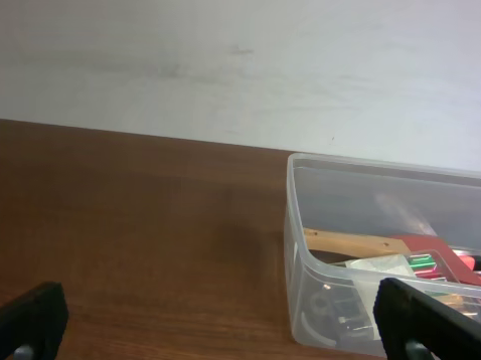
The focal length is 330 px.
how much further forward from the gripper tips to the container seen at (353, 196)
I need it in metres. Approx. 0.262 metres.
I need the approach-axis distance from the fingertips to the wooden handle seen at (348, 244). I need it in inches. The wooden handle seen at (348, 244) is 8.5 inches ahead.
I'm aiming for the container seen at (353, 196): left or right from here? That's right.
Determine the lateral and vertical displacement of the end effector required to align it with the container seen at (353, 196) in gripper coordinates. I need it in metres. Aligning the claw with the container seen at (353, 196) in the gripper frame takes 0.151 metres right and 0.110 metres down.
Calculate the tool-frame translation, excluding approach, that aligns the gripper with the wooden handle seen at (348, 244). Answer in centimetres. The in-plane displacement from the gripper axis to the wooden handle seen at (348, 244) amounts to 13.5 centimetres right and 14.3 centimetres down.
